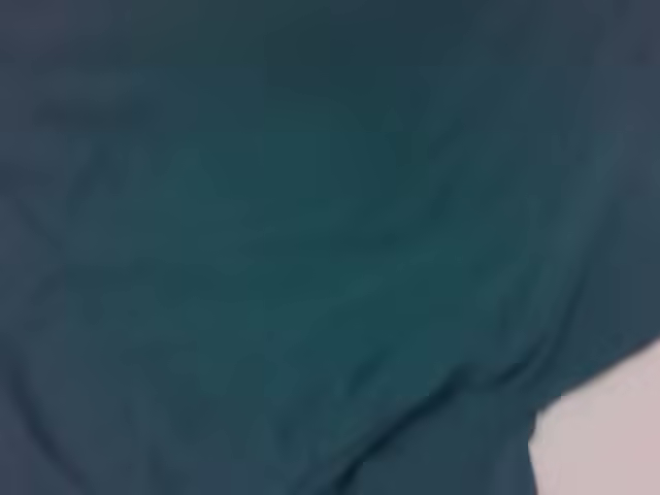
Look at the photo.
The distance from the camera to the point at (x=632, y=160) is 41 cm.
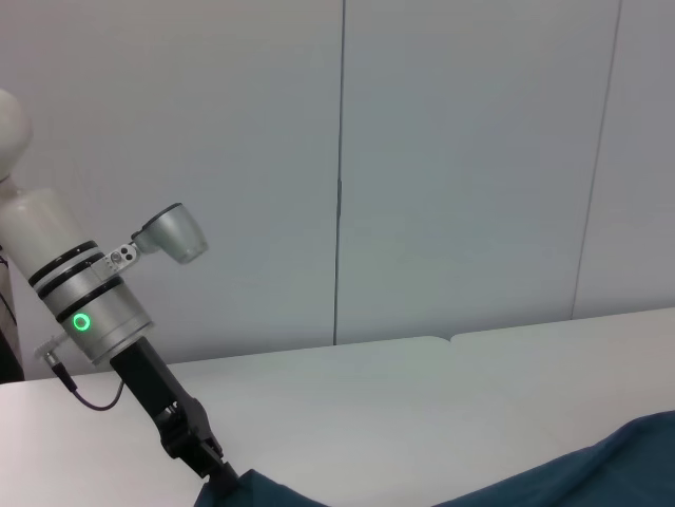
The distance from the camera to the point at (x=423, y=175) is 80 cm.
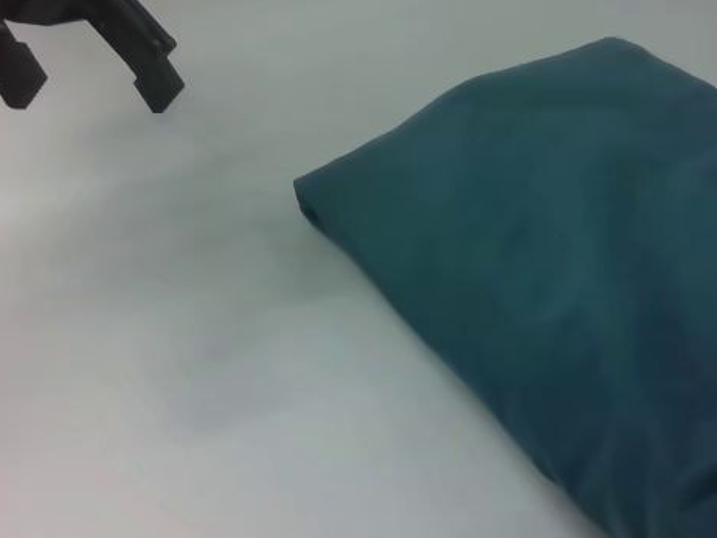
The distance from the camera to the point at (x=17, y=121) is 61 cm.
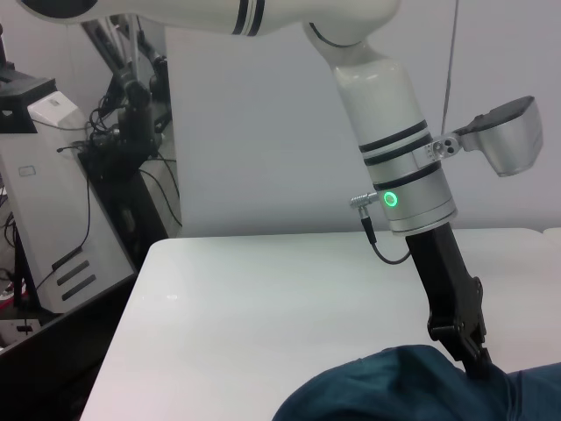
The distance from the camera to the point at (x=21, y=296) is 183 cm.
